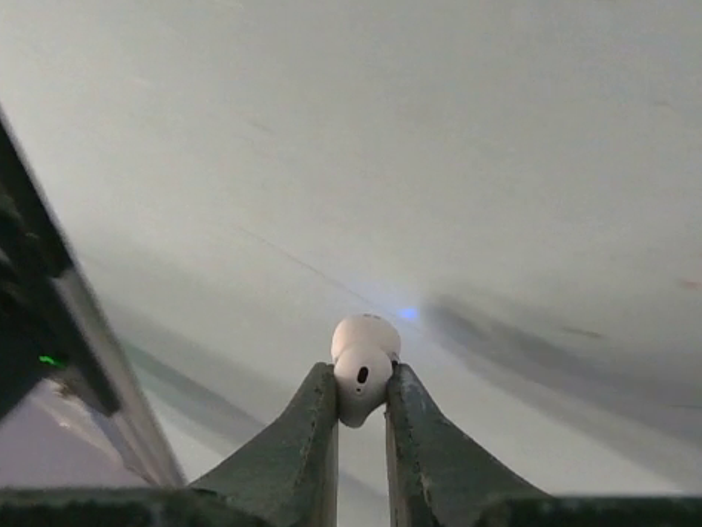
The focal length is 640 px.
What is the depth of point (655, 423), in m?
0.14
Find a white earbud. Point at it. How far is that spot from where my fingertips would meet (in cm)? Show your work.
Where the fingertips would meet: pixel (363, 370), depth ≈ 14.9 cm
White earbud: pixel (364, 352), depth ≈ 13.8 cm
Ahead = object depth − fingertip depth = 13.8 − 14.9 = -1.1 cm
Right of the fingertips ≈ 0.0 cm
Down from the fingertips ≈ -0.5 cm
Total distance = √(ahead² + right² + down²) = √((-1.1)² + 0.0² + (-0.5)²) = 1.2 cm
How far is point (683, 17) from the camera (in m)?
0.08
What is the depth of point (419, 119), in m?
0.11
